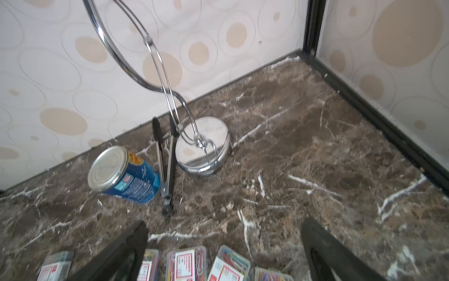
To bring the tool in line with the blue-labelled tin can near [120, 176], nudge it left.
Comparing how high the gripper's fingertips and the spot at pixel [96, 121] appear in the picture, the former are lower.
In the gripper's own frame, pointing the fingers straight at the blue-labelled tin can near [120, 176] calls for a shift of 19 cm left and 9 cm down.
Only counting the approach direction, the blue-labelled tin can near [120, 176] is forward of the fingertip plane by 16 cm.
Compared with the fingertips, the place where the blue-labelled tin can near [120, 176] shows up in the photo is higher.
